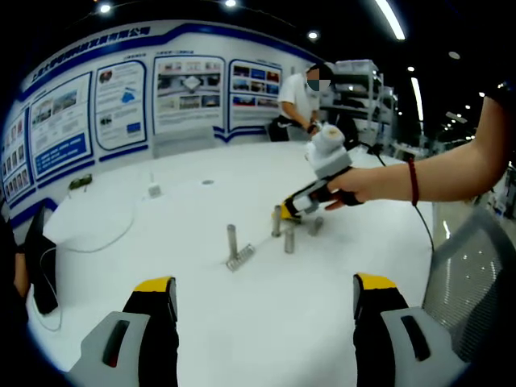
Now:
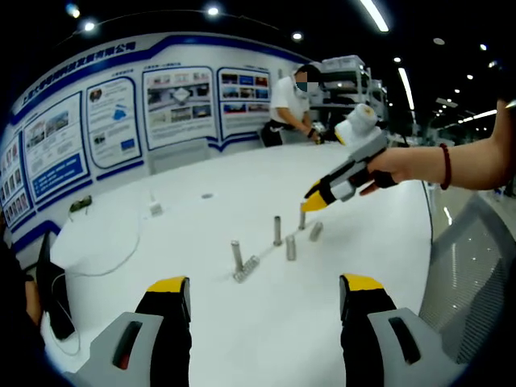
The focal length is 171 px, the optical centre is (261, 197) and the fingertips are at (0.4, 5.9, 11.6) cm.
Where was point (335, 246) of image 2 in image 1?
[336, 242]
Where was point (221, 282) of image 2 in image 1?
[213, 270]
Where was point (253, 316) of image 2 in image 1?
[244, 307]
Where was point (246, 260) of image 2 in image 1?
[241, 248]
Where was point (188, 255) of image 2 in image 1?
[182, 239]
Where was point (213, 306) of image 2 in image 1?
[202, 294]
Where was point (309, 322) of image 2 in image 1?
[305, 319]
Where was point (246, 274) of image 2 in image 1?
[241, 262]
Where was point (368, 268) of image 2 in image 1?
[369, 268]
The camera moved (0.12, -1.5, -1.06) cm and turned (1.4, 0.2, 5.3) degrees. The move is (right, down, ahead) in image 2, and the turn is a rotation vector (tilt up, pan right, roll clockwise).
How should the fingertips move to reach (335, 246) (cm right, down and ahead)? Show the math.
Same point in image 1: (336, 242)
Lens distortion: small
Corrected for the turn = (336, 242) rotated by (-1.4, -0.2, -5.3) degrees = (340, 239)
Parallax in y = 239 − 246 = -7 px, too small to triangulate
Depth ≈ 28.8 cm
Right of the camera ≈ 13.8 cm
Down from the camera ≈ 9.0 cm
Offset = (right, down, depth) − fingertips = (13.8, 9.0, 28.8) − (0.4, 5.9, 11.6) = (13.4, 3.1, 17.2) cm
Between the fingers? no
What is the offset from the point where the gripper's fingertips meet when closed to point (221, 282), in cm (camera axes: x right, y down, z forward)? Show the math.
Same point in image 1: (213, 270)
Lens distortion: too large to triangulate
Depth ≈ 23.3 cm
Right of the camera ≈ -6.2 cm
Down from the camera ≈ 12.9 cm
Offset = (right, down, depth) − fingertips = (-6.2, 12.9, 23.3) − (0.4, 5.9, 11.6) = (-6.6, 7.0, 11.7) cm
Between the fingers? no
